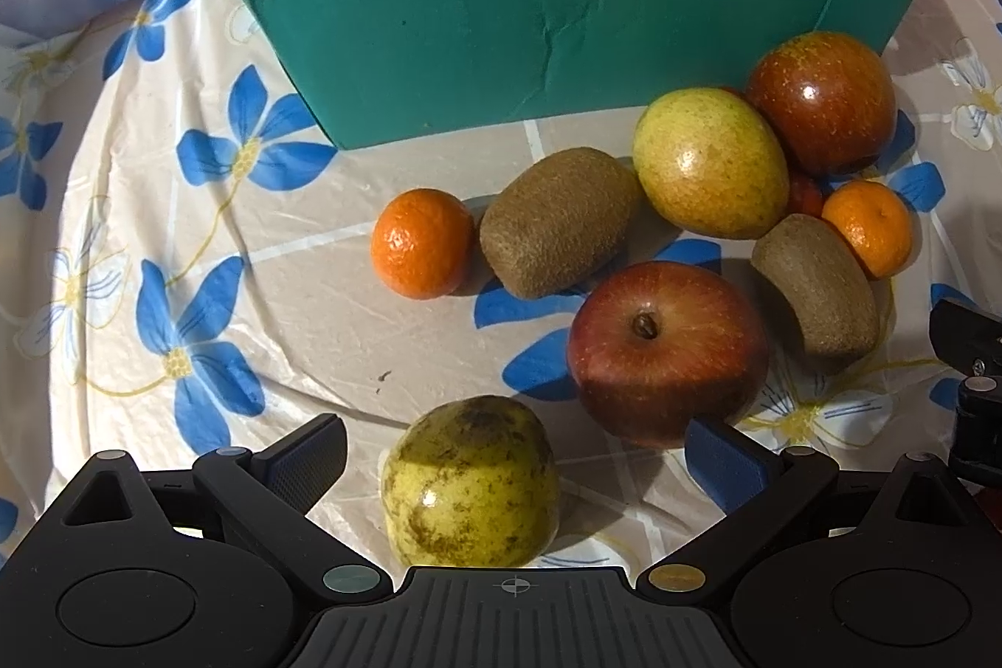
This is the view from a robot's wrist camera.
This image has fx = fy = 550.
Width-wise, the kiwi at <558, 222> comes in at 64 millimetres.
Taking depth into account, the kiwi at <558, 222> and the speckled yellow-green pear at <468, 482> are 96 millimetres apart.
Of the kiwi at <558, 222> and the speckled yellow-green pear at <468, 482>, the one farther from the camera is the kiwi.
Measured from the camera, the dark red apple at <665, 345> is 165 millimetres away.
